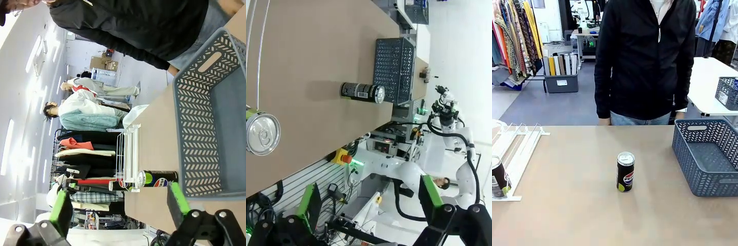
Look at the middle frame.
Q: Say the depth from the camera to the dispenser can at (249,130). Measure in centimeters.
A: 18.8 centimeters
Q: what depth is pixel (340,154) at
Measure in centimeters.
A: 84.1 centimeters
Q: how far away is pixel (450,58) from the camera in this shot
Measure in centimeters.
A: 400.8 centimeters
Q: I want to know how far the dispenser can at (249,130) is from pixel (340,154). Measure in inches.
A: 26.3 inches
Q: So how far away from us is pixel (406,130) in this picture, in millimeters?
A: 2781 millimeters
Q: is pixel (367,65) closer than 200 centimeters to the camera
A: yes
